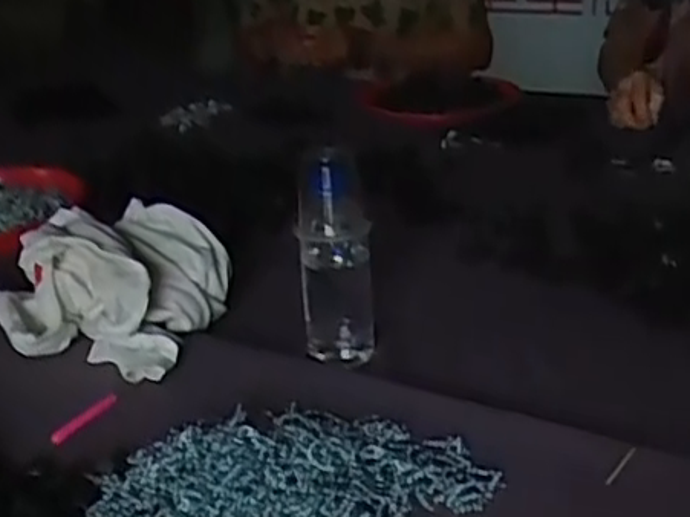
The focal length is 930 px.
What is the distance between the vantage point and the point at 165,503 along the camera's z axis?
0.589 meters

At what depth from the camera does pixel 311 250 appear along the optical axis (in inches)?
30.30

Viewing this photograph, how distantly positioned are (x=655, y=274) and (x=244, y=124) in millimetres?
838

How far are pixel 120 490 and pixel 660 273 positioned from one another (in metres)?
0.577

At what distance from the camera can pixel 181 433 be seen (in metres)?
0.635

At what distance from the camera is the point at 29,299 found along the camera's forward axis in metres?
0.835

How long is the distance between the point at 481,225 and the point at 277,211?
0.237 metres

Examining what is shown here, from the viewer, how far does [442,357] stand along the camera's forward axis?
82.2 centimetres

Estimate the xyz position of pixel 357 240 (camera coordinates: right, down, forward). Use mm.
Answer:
(10, -15, 771)

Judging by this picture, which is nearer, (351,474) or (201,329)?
(351,474)

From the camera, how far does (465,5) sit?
1922mm

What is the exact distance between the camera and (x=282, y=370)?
2.500 ft

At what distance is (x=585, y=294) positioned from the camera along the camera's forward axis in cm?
92.4

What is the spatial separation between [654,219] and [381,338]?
367 mm

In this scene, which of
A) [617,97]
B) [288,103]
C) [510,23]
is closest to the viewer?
[617,97]

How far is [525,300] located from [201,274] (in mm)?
313

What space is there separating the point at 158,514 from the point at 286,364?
0.215 meters

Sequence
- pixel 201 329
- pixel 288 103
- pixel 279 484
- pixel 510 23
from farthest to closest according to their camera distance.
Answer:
pixel 510 23
pixel 288 103
pixel 201 329
pixel 279 484

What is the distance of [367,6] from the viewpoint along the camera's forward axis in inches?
77.93

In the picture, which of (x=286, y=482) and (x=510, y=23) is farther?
(x=510, y=23)

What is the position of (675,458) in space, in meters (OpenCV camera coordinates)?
(0.229, 0.138, 0.643)

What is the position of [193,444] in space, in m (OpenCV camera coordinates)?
(-0.103, 0.126, 0.628)

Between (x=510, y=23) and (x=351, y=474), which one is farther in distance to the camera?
(x=510, y=23)
